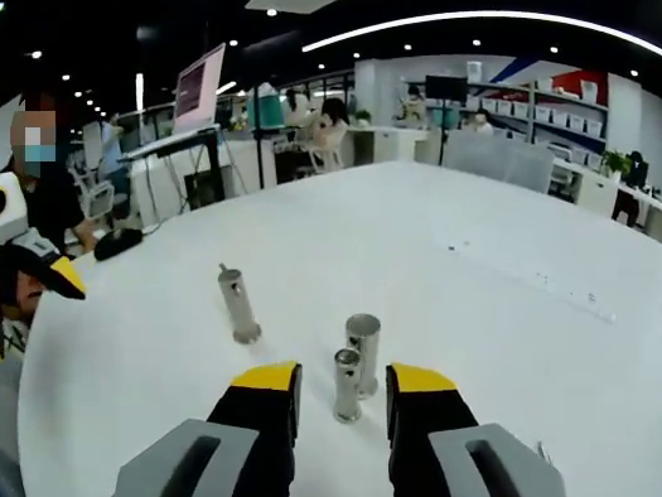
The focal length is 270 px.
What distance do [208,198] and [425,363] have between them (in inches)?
89.46

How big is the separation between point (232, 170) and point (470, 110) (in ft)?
14.94

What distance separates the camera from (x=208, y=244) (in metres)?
0.39

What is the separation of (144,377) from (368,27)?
15.681 ft

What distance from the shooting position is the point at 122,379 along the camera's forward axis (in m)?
0.16

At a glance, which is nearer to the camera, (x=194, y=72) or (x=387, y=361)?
(x=387, y=361)

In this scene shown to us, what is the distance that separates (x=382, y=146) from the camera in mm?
3277

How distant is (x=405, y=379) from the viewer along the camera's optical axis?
88 millimetres

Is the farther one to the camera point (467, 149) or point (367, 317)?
point (467, 149)

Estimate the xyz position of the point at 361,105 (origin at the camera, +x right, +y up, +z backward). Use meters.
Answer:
(0.640, 3.067, -5.139)

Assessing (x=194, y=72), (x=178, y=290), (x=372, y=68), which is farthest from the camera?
(x=372, y=68)

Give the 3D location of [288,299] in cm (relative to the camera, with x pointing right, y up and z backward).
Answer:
(-4.3, -5.2, -26.6)

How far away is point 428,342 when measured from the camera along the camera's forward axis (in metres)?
0.20

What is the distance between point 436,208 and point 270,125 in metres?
1.55

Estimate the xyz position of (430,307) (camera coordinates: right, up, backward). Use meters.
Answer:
(0.097, -0.057, -0.244)

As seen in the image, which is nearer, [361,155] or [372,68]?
[361,155]

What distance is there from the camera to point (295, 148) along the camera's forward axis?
7.256ft

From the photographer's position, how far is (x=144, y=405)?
0.465ft

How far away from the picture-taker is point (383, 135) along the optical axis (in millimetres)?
3205

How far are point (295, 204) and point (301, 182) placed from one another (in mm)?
195

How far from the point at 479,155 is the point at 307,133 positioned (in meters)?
1.67

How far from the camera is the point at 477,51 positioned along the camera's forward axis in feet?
11.70

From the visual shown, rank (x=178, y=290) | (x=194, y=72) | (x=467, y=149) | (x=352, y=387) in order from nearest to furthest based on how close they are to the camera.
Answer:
(x=352, y=387), (x=178, y=290), (x=194, y=72), (x=467, y=149)
